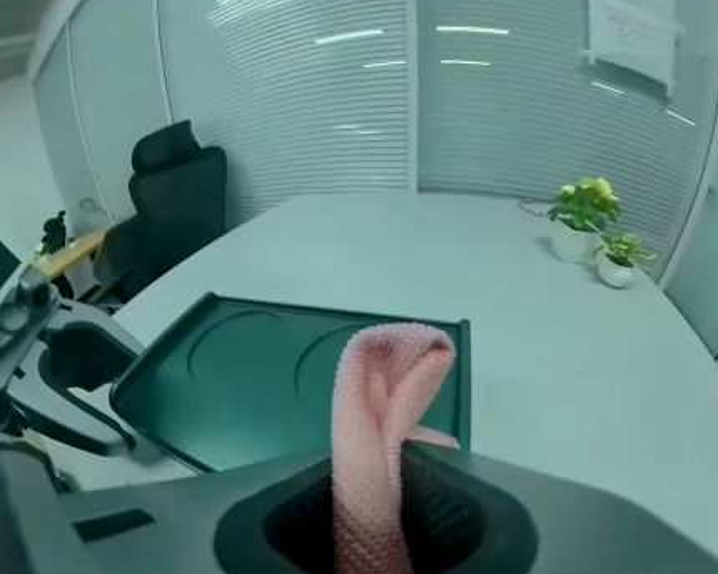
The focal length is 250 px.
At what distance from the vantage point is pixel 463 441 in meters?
0.101

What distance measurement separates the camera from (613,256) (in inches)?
10.79

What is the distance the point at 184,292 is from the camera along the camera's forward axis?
1.290 ft

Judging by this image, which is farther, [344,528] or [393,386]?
[393,386]

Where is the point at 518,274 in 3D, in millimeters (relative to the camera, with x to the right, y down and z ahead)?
(243, -23, 341)

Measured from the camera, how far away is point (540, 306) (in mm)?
275

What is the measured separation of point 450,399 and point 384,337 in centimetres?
6.1

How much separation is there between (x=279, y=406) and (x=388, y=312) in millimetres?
182

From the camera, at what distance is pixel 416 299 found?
31.1 centimetres

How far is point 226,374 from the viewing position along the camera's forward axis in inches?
6.19

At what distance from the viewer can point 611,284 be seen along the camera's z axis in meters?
0.285

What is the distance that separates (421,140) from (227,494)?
0.886 m

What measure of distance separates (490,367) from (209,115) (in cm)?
126.0

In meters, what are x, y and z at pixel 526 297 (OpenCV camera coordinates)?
(0.222, 0.011, 0.291)

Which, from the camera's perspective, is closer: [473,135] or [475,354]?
[475,354]

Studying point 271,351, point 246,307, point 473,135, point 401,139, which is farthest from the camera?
point 401,139

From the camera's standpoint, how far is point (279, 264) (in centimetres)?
43.5

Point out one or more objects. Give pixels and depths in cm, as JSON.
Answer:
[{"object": "pink cloth", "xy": [383, 379], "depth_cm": 9.6}]
